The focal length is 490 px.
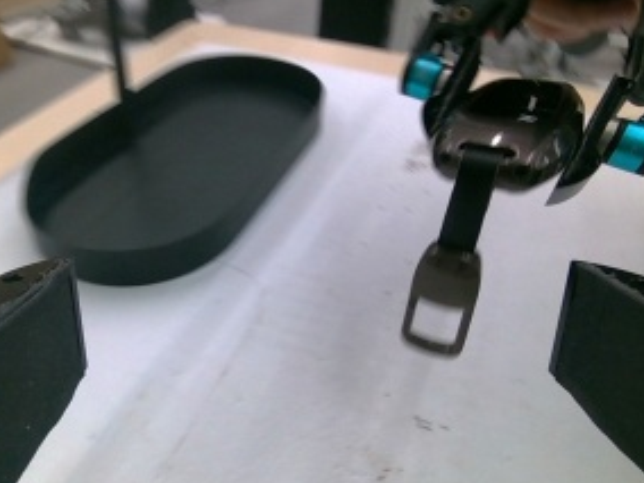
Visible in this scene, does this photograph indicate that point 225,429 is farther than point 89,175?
No

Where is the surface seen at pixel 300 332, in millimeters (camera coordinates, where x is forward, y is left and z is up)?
(274, 13, -51)

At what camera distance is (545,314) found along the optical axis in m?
0.301

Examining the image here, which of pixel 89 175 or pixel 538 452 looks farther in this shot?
pixel 89 175

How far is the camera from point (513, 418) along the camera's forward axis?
0.248m

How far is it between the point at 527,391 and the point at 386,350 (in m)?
0.072

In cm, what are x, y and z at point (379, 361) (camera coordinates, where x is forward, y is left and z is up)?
(26.5, -3.0, -6.4)

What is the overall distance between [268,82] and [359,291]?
0.266m

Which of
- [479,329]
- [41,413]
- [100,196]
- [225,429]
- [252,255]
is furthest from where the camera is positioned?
[100,196]

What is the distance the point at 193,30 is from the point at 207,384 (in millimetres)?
525

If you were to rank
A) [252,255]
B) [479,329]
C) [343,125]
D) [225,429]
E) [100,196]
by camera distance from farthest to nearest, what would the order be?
[343,125], [100,196], [252,255], [479,329], [225,429]

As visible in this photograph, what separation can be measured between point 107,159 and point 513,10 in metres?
0.309

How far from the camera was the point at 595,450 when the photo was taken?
0.241 meters

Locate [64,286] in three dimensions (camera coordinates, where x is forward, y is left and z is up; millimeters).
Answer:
(80, 44, -8)

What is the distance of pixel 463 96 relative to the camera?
0.593ft

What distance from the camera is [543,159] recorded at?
6.32 inches

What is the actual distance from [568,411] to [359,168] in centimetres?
22.3

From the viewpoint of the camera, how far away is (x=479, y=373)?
0.873ft

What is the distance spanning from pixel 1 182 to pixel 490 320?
1.165ft

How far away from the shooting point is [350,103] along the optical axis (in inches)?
19.00

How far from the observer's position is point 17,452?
0.062 m

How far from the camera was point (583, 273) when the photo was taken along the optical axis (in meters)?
0.093

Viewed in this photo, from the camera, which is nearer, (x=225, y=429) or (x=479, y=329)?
(x=225, y=429)
